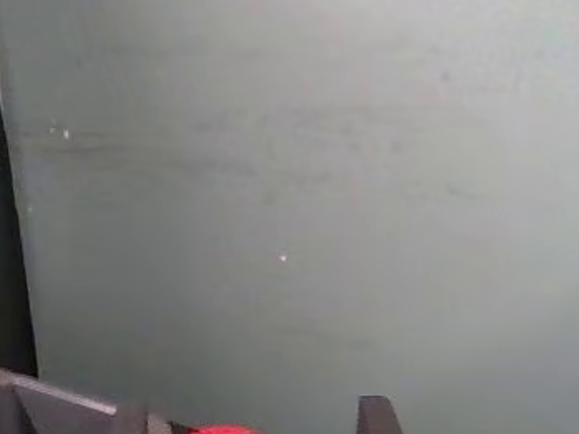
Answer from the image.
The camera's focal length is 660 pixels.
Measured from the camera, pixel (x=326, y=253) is 30 inches away.
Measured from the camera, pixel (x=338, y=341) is 30 inches away.
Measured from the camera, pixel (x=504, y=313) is 27 inches away.
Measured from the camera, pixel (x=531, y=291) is 26 inches away.
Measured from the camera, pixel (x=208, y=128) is 30 inches away.
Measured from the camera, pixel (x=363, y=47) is 26 inches away.
